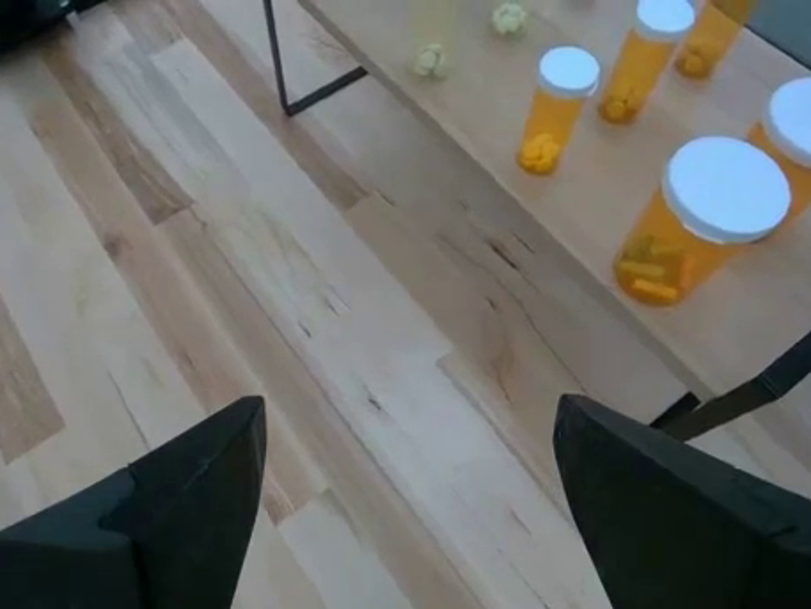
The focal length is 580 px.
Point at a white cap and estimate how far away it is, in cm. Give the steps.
Location: (726, 189)
Endpoints: (662, 189), (788, 189)
Apparent size = 788 − 662 = 126 px
Real size ≈ 4.6 cm
Distance from the camera = focal length × real size ÷ apparent size = 580 × 4.6 ÷ 126 = 21.2 cm
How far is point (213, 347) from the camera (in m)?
0.432
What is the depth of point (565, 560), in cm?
36.1
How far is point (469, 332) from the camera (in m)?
0.429
